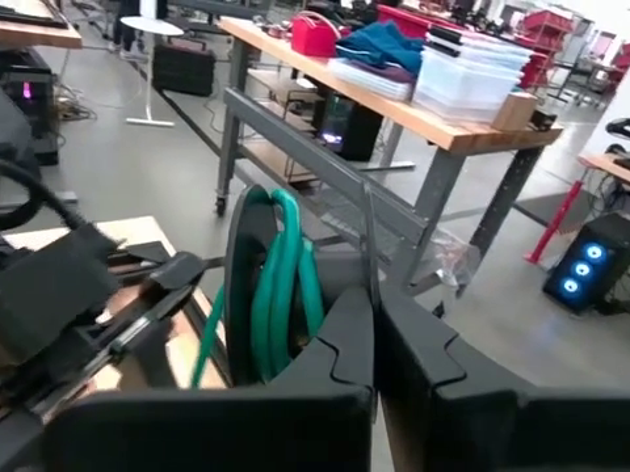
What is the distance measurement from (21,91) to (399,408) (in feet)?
9.830

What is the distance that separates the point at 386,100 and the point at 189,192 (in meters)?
1.653

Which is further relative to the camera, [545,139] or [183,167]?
[183,167]

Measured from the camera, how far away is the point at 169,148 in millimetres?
3046

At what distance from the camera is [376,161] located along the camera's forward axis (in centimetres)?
350.6

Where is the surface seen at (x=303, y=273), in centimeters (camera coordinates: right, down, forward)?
(-0.3, 1.0, 11.4)

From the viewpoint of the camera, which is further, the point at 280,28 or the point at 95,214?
the point at 95,214

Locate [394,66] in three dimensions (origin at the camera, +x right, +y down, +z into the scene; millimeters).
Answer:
(247, -527, 1302)

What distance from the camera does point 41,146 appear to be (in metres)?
2.485

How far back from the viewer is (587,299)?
2.303 meters

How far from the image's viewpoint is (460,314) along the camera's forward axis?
2.136m

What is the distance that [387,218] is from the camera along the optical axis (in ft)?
4.621

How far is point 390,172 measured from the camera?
3422mm

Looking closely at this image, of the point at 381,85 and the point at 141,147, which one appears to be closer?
the point at 381,85

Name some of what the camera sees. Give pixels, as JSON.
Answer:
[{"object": "coiled green cord", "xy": [282, 283]}]

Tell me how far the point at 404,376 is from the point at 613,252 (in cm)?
255.7

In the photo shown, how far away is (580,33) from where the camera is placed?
485.2 cm
